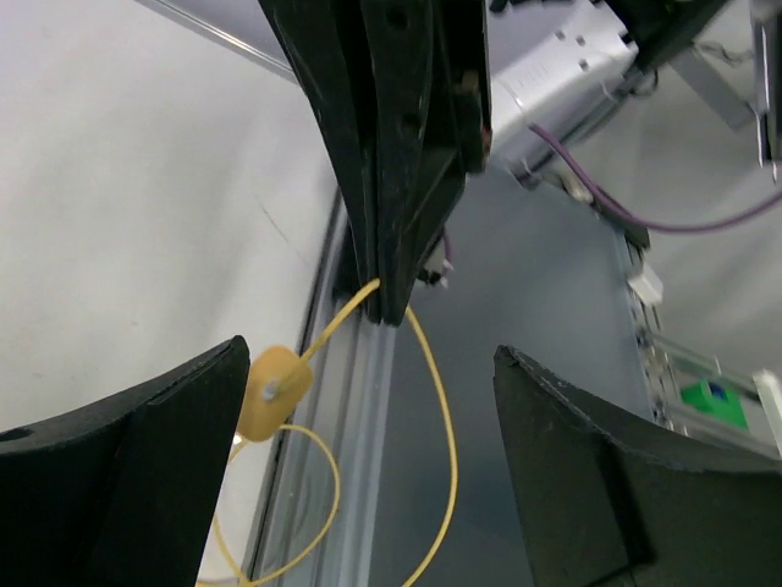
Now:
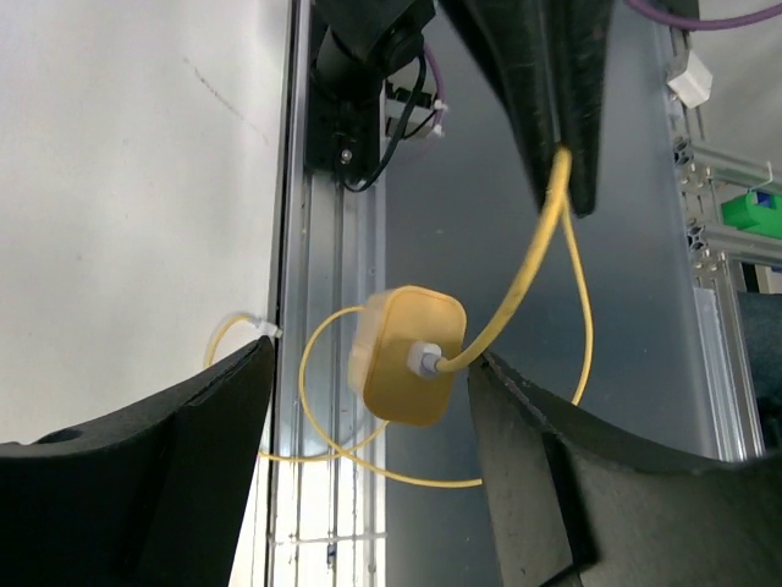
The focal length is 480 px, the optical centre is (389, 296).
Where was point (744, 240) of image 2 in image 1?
[702, 421]
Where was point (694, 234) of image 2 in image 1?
[659, 409]
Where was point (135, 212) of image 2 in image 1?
[189, 297]
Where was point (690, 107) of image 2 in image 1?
[647, 304]
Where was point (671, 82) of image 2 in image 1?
[631, 282]
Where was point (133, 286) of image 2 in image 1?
[172, 357]
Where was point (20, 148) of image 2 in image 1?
[113, 232]
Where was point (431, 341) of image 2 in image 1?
moved
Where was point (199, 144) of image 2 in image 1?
[253, 257]
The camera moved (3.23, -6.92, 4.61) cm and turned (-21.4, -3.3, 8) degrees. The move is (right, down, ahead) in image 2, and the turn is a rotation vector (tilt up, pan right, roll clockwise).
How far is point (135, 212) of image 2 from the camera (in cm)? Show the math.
Match in image 1: (189, 297)
Lens distortion: small
Without the rotation = (189, 297) rotated by (21.4, 3.3, -8) degrees = (199, 140)
Disparity in y = 140 - 212 = -72 px
Pixels from centre = 140 - 296 = -156 px
Depth = (focal length * move down - pixels from centre * move ahead) / disparity = (480 * (-6.92) - (-156) * 4.61) / (-72) = (-3321.6 - (-719.16)) / (-72) = -2602.44 / (-72) = 36.1 cm
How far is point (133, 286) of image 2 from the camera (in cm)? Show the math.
Match in image 1: (172, 357)
Lens distortion: small
Without the rotation = (172, 357) rotated by (21.4, 3.3, -8) degrees = (200, 204)
Disparity in y = 204 - 286 = -82 px
Pixels from centre = 204 - 296 = -92 px
Depth = (focal length * move down - pixels from centre * move ahead) / disparity = (480 * (-6.92) - (-92) * 4.61) / (-82) = (-3321.6 - (-424.12)) / (-82) = -2897.48 / (-82) = 35.3 cm
